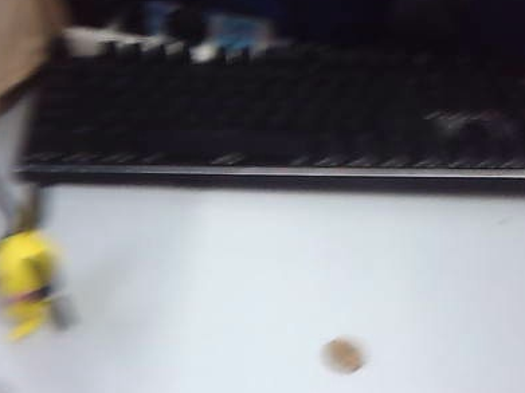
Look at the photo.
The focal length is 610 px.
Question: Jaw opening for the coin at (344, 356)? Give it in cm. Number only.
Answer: 2.3

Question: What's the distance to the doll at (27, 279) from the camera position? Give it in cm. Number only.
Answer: 27.5

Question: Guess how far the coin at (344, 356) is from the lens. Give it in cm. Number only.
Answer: 31.6

